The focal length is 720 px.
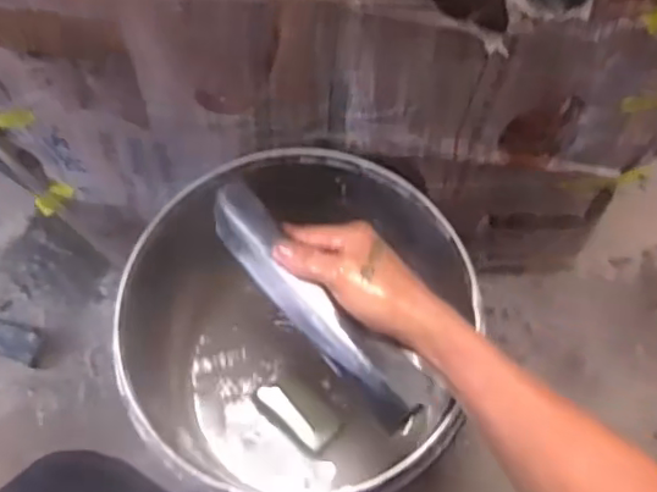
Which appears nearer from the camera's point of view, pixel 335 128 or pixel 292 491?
pixel 335 128

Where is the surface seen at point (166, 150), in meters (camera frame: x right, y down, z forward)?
(-0.146, -0.085, 0.664)

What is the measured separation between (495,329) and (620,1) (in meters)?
0.525

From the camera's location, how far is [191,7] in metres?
0.513

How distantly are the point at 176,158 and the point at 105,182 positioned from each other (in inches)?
4.11

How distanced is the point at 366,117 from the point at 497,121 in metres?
0.113

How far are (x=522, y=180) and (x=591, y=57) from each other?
187mm

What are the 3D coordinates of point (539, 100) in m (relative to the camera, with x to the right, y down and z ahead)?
(0.172, -0.117, 0.613)

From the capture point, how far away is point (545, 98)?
610 millimetres

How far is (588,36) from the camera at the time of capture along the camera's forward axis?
53.2 centimetres

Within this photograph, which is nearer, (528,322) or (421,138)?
(421,138)

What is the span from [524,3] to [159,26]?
24.7cm

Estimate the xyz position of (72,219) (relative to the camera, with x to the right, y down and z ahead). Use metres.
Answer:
(-0.282, -0.028, 0.801)

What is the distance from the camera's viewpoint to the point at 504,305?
0.968 metres

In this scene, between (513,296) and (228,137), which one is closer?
(228,137)

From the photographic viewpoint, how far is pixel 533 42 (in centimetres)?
54.7

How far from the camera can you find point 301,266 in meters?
0.553

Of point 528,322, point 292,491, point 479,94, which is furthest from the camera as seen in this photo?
point 528,322

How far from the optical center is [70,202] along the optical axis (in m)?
0.783

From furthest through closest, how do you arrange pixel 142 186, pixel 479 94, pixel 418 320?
pixel 142 186
pixel 479 94
pixel 418 320

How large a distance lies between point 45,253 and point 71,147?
1.219 feet

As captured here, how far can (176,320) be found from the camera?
2.501 feet

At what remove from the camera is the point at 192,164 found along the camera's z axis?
0.678 metres
